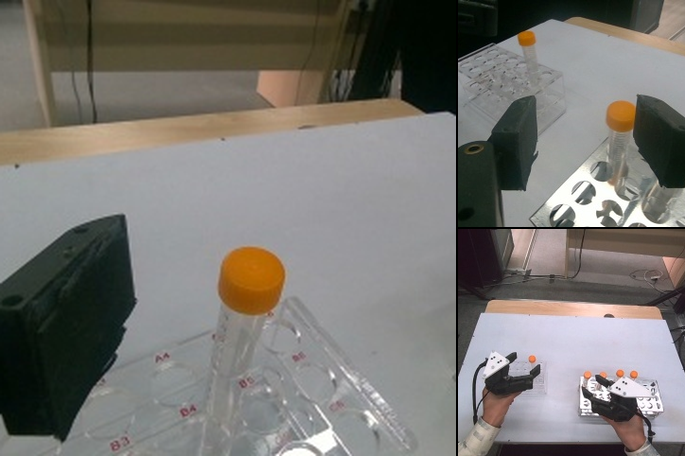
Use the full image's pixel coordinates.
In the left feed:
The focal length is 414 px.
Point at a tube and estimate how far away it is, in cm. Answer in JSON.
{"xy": [249, 278], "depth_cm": 12.9}
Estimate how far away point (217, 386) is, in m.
0.15
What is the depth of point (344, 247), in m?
0.34
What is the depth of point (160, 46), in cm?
148.6
